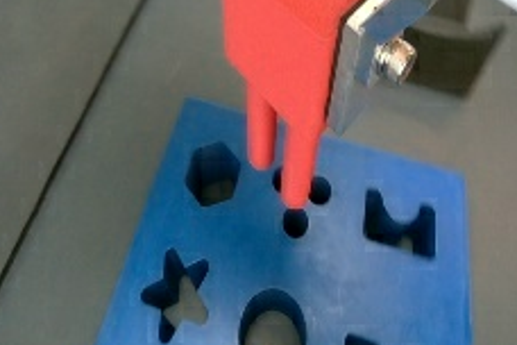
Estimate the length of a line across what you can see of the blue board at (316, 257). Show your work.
True size: about 23.6 cm
Opposite edges: (128, 257), (468, 257)
Size in the image = 468 - 128 = 340 px
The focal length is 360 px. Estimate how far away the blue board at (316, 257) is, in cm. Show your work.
Distance = focal length * true size / size in the image = 360 * 23.6 / 340 = 25.0 cm
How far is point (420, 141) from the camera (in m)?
0.34
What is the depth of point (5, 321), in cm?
27.5
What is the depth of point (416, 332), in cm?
22.5
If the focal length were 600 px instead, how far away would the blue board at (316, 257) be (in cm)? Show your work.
Distance = focal length * true size / size in the image = 600 * 23.6 / 340 = 41.6 cm
